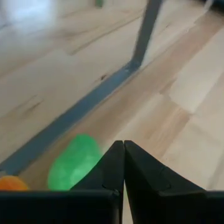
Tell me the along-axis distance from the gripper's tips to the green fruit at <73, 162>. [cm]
3.5 centimetres.
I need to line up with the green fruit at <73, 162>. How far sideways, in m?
0.037 metres left.
